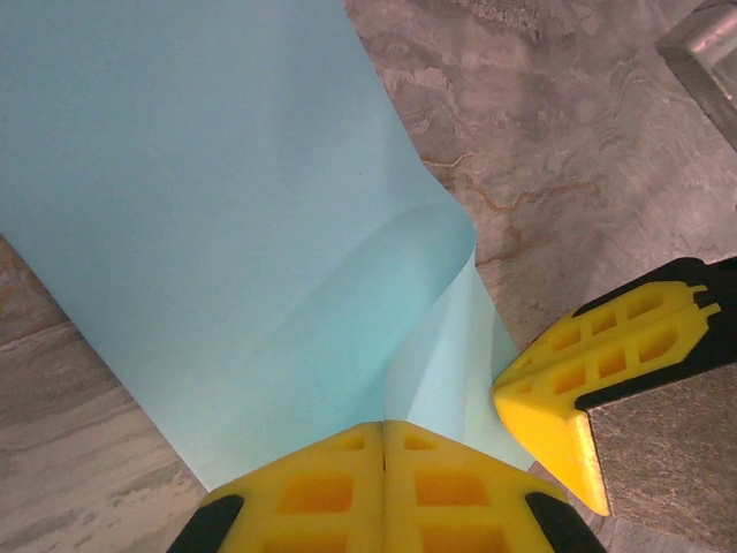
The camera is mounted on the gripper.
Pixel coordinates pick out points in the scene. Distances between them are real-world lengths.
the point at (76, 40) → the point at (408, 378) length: 113 mm
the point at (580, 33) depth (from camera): 180 mm
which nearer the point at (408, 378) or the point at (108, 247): The point at (108, 247)
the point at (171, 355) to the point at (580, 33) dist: 191 mm
